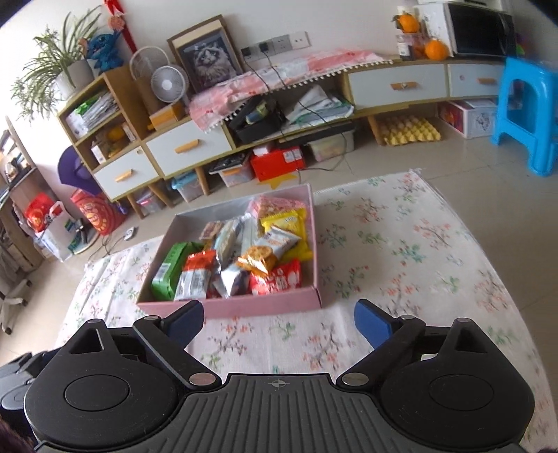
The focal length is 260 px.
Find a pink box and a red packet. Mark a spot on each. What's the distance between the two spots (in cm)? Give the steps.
Pink box: pixel (187, 225), depth: about 45.5 cm
Red packet: pixel (283, 277), depth: about 28.5 cm
Gap in the image plane: about 18.6 cm
Depth gap = 45.5 - 28.5 = 17.0 cm
Distance = sqrt(gap in the image plane^2 + depth gap^2) = sqrt(18.6^2 + 17.0^2) = 25.2 cm
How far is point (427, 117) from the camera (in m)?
1.162
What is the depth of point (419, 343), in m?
0.075
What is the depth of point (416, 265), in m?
0.283
